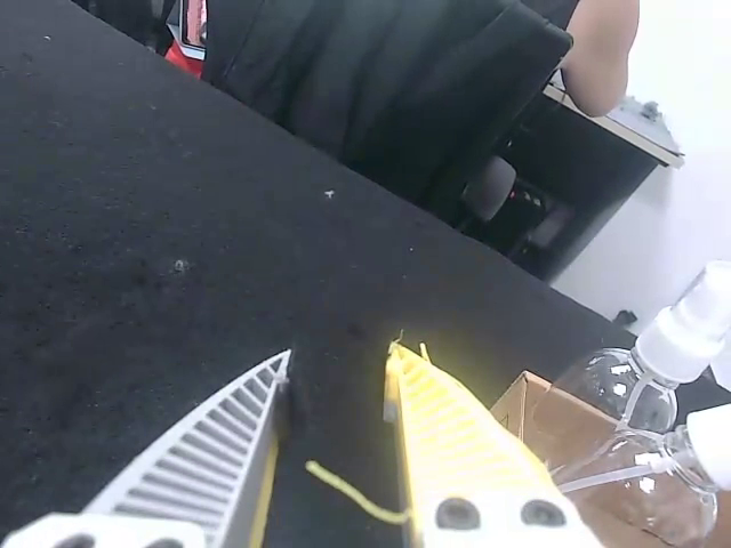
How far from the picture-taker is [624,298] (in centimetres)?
132.7

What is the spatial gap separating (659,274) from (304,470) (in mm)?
1283

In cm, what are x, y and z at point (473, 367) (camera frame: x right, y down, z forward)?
(7.4, 6.0, 31.6)

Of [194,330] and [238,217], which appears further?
[238,217]

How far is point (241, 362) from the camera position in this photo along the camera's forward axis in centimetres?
24.9

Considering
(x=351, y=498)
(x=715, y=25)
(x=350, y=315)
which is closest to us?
(x=351, y=498)

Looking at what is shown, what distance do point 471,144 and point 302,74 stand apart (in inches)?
7.48

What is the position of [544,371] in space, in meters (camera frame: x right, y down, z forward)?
(0.126, 0.068, 0.342)

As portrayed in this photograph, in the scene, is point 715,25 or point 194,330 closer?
point 194,330

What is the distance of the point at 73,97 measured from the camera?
346mm

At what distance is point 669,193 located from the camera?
1222 millimetres

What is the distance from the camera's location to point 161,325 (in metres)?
0.25

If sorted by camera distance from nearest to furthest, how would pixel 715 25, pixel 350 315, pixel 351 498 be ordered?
pixel 351 498 < pixel 350 315 < pixel 715 25

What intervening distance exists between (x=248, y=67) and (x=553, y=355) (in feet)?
1.29

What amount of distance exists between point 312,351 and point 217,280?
0.06m

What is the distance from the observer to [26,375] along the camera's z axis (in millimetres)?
204

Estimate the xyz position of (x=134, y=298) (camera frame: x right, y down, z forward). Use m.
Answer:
(-0.105, 0.014, 0.250)

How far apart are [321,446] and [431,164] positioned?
0.40 metres

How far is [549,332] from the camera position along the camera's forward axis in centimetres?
37.9

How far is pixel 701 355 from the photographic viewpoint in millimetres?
164

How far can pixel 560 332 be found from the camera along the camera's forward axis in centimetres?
38.4

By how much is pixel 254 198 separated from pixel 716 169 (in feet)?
3.89

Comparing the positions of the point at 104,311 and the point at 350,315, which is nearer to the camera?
the point at 104,311
